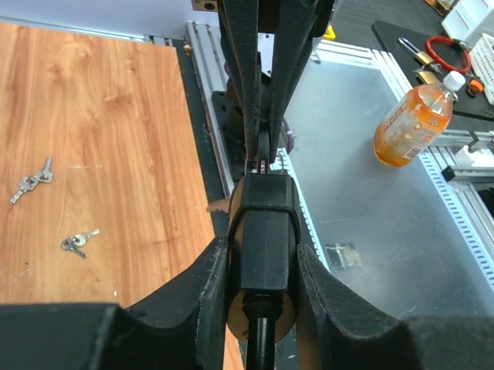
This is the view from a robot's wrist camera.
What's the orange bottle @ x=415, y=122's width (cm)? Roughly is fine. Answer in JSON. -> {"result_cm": 9}
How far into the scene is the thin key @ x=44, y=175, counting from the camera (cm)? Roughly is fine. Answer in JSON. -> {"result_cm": 47}
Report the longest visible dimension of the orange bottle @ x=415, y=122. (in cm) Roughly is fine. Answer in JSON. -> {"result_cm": 21}
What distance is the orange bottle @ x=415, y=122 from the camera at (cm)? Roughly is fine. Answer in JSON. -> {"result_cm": 65}
